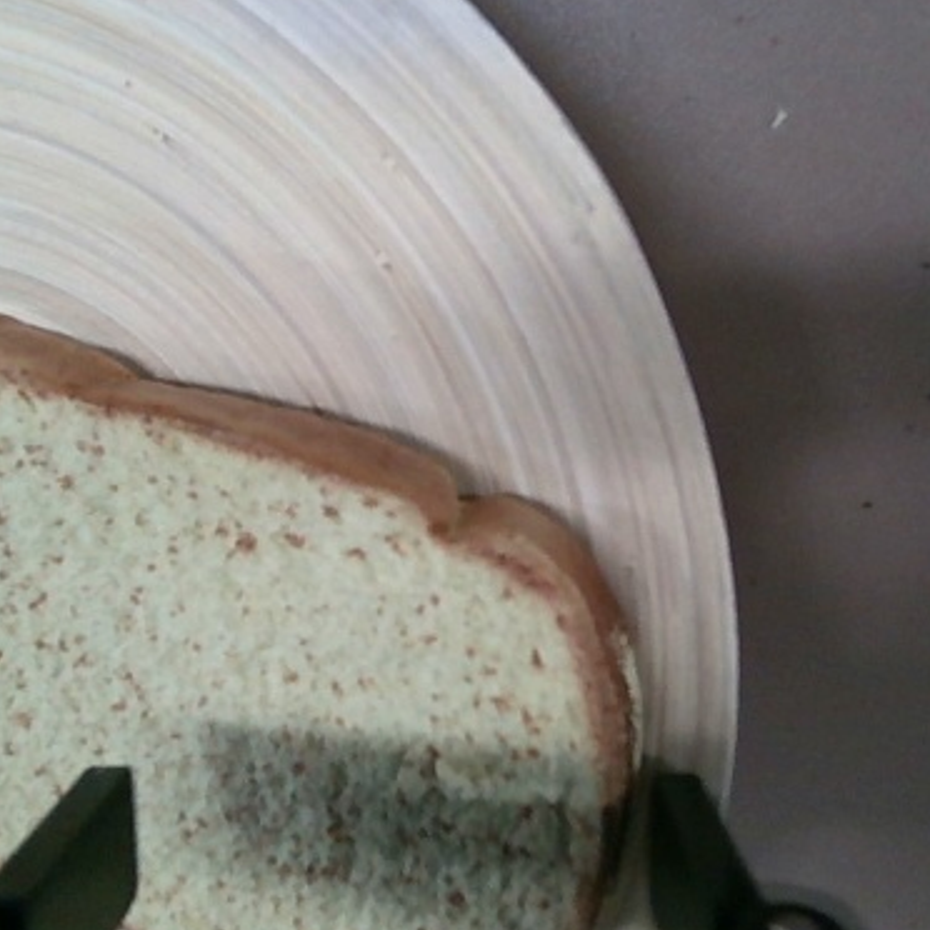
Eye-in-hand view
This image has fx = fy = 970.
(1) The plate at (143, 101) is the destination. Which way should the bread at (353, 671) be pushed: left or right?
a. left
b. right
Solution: a
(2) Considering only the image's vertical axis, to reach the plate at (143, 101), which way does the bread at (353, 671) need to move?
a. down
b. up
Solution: b
